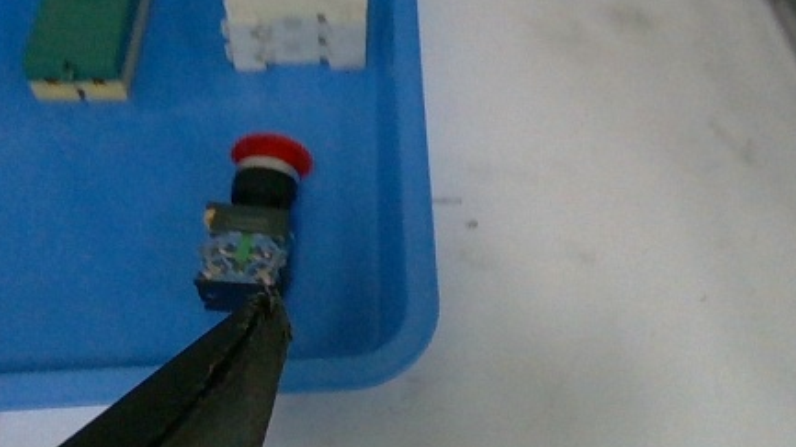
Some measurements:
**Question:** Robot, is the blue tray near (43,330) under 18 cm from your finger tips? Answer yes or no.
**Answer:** no

